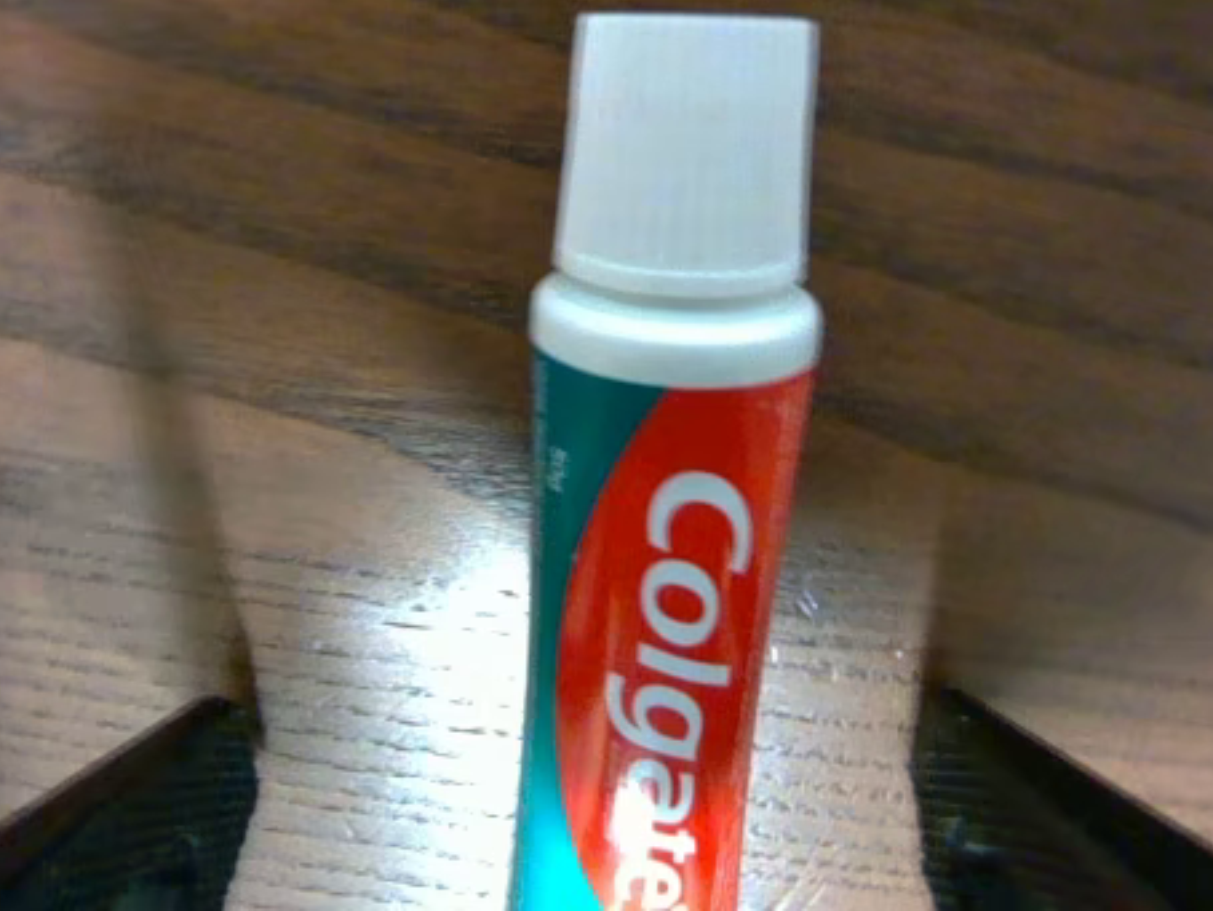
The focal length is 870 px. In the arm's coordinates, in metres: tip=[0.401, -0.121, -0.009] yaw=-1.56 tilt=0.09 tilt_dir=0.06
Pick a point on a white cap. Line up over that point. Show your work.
White cap: at (696, 84)
Going straight down, the gripper lands at: (553, 739)
Gap right in the image ~ 0.009 m
Gap up in the image ~ 0.066 m
Image right, in the arm's axes = (cos(yaw), sin(yaw)) = (cos(-1.56), sin(-1.56)) = (0.011, -1.000)
Image up, in the arm's axes = (-sin(yaw), cos(yaw)) = (1.000, 0.011)
Move = gap right * image right + gap up * image up = 0.009 * (0.011, -1.000) + 0.066 * (1.000, 0.011) = (0.066, -0.008) m
Target = tip + move = (0.401, -0.121) + (0.066, -0.008) = (0.467, -0.129) m
Distance to move = sqrt(0.066**2 + (-0.008)**2) = 0.066 m
Already lined up (within 0.02 m)? 0.066 >= 0.02, so no
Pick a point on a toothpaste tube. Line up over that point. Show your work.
Toothpaste tube: at (677, 321)
Going straight down, the gripper lands at: (553, 739)
Gap right in the image ~ 0.009 m
Gap up in the image ~ 0.052 m
Image right, in the arm's axes = (cos(yaw), sin(yaw)) = (cos(-1.56), sin(-1.56)) = (0.011, -1.000)
Image up, in the arm's axes = (-sin(yaw), cos(yaw)) = (1.000, 0.011)
Move = gap right * image right + gap up * image up = 0.009 * (0.011, -1.000) + 0.052 * (1.000, 0.011) = (0.052, -0.008) m
Target = tip + move = (0.401, -0.121) + (0.052, -0.008) = (0.453, -0.129) m
Distance to move = sqrt(0.052**2 + (-0.008)**2) = 0.053 m
Already lined up (within 0.02 m)? 0.053 >= 0.02, so no
